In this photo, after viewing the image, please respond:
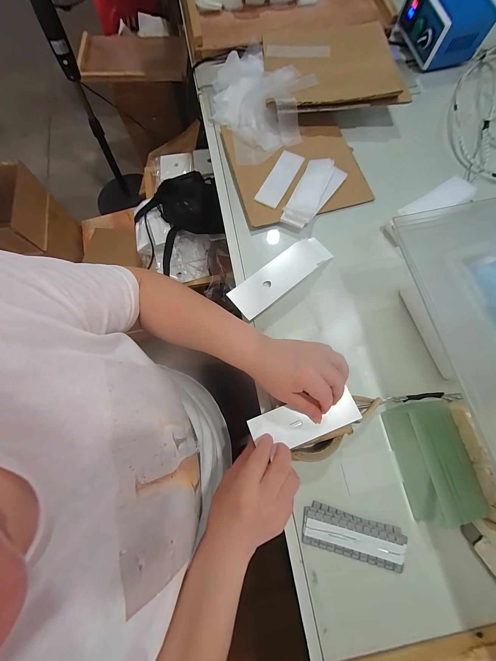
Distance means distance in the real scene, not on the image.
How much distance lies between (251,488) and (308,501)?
0.12m

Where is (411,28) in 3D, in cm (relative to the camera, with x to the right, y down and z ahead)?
(37.5, -69.3, 56.0)

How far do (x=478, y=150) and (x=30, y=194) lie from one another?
1.26 m

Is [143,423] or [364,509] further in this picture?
[364,509]

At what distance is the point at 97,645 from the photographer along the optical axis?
0.16m

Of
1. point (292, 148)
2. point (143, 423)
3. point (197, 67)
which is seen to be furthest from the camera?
point (197, 67)

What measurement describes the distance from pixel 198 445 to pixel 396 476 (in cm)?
28.2

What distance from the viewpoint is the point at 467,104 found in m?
0.53

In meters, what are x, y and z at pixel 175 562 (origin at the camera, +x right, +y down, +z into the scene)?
(-0.070, 0.224, 0.236)

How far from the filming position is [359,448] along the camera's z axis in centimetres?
35.9

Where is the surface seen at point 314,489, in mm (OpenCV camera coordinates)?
(93, 222, 341)

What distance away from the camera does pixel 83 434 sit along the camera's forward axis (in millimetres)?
209

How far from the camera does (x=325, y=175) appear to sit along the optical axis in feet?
1.50

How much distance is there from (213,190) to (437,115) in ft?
1.76

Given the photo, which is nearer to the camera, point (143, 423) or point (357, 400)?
point (143, 423)

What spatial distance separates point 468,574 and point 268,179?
2.211ft

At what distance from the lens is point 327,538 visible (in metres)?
0.32

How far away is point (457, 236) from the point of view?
0.32m

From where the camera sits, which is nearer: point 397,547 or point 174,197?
point 397,547

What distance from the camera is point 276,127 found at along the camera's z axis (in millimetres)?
505

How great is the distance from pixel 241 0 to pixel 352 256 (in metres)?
0.69

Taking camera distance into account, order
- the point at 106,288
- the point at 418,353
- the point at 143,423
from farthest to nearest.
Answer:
the point at 418,353, the point at 106,288, the point at 143,423

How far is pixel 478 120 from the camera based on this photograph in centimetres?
52.1
